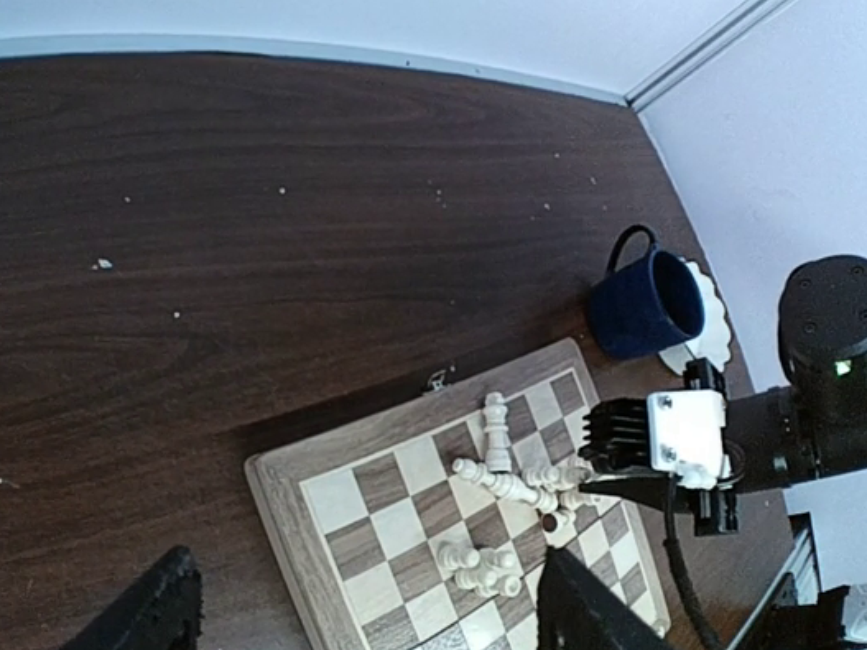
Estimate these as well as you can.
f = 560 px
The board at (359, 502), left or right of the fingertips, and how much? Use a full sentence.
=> The arm's lateral step to align the jaws with the board at (359, 502) is 0.6 centimetres to the left.
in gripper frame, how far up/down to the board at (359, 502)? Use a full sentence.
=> For the arm to point straight at the board at (359, 502), its up/down shift in gripper coordinates is 15.0 centimetres down.
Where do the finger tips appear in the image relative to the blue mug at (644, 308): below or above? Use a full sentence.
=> The finger tips appear below the blue mug at (644, 308) in the image.
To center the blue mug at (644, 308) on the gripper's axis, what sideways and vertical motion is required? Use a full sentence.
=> To line the gripper up with the blue mug at (644, 308) in its own frame, it should move 23.6 centimetres to the right and 10.5 centimetres down.
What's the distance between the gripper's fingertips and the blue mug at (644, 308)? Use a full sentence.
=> The blue mug at (644, 308) sits 42.1 centimetres from the gripper's fingertips.
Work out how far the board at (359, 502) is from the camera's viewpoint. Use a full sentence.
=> From where the picture was taken, the board at (359, 502) is about 30.6 centimetres away.
